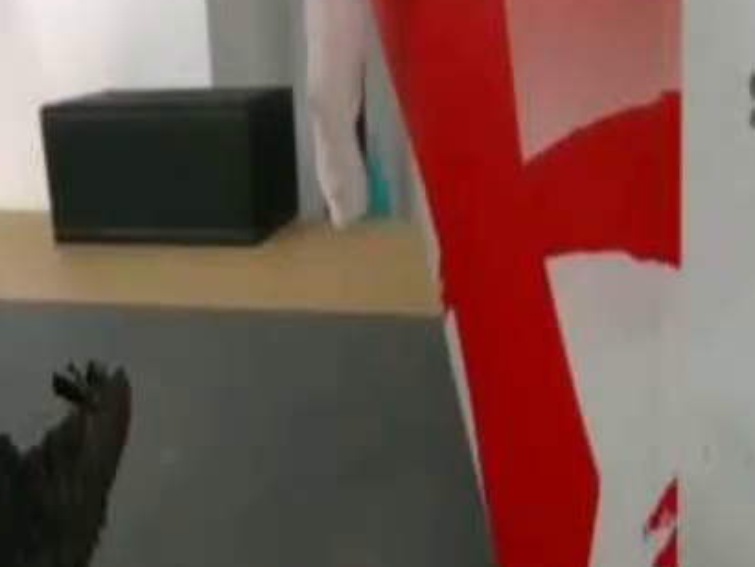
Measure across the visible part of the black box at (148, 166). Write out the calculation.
Real size ≈ 22.4 cm
Opposite edges: (46, 169), (294, 164)
Size in pixels = √((294 - 46)² + (169 - 164)²) = 248 px
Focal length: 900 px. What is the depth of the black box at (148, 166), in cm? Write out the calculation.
Distance = focal length × real size / size in pixels = 900 × 22.4 / 248 = 81.3 cm
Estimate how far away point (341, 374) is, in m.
0.58
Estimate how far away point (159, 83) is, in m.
0.90
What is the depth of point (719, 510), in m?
0.23
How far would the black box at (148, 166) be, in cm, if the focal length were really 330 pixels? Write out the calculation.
Distance = focal length × real size / size in pixels = 330 × 22.4 / 248 = 29.8 cm
